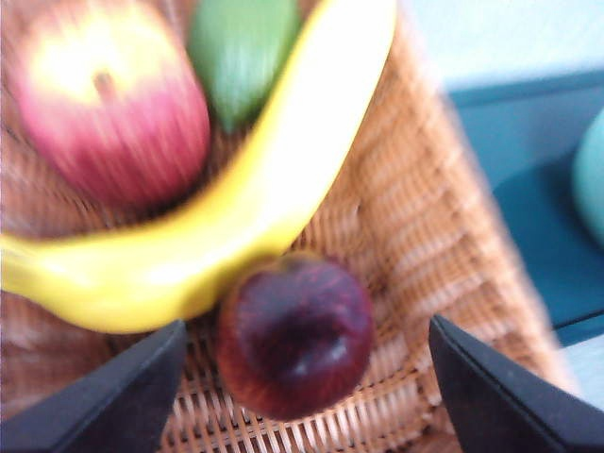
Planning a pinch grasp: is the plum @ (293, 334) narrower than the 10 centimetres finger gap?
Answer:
yep
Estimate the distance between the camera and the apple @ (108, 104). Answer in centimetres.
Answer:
That's 16.0 centimetres.
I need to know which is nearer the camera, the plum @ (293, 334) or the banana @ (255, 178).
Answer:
The plum, by the look of it.
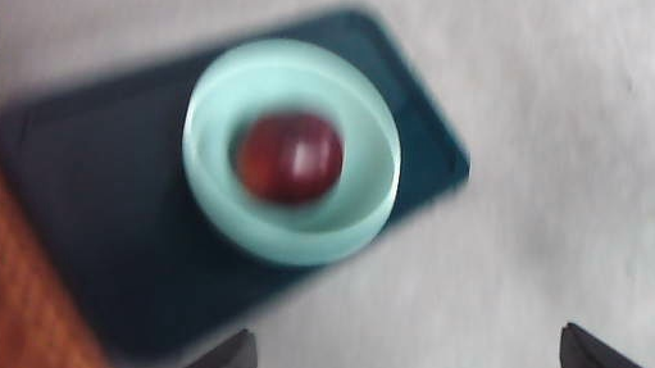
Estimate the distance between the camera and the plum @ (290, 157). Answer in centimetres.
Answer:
That's 32.7 centimetres.
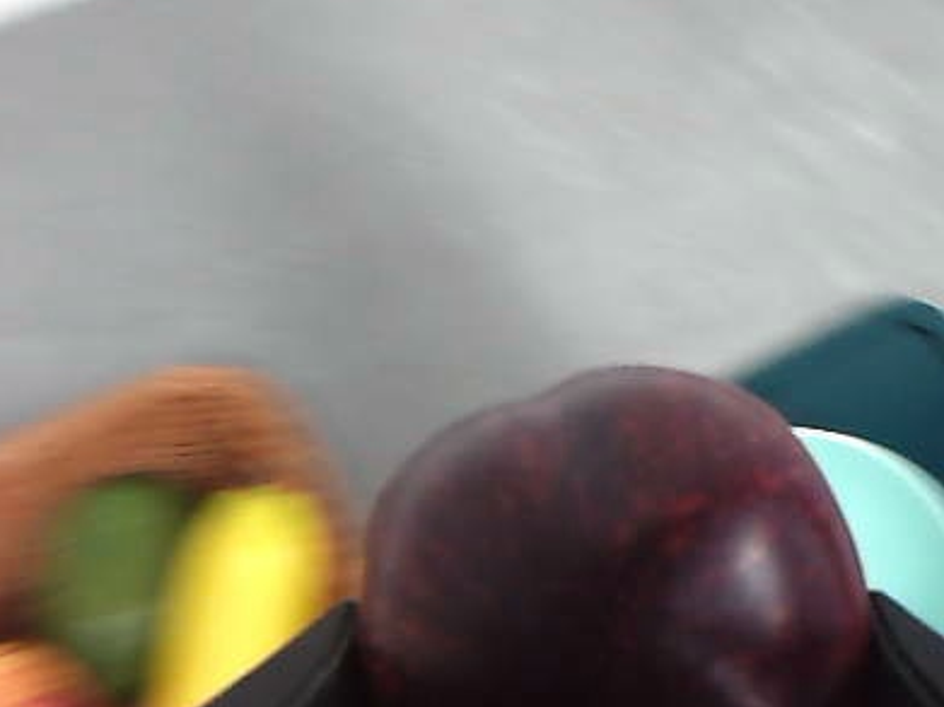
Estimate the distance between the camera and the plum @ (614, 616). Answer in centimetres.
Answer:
That's 9.8 centimetres.
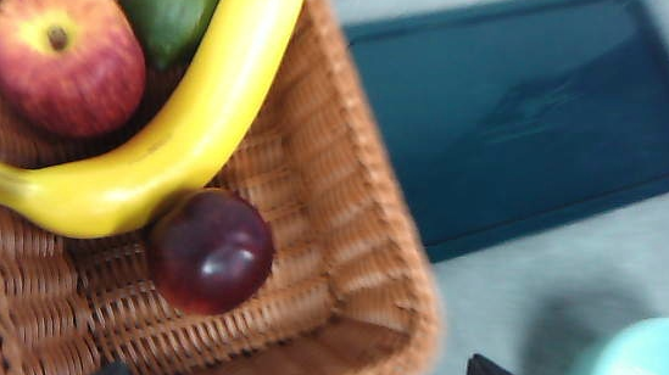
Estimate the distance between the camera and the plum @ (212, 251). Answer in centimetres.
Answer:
That's 24.4 centimetres.
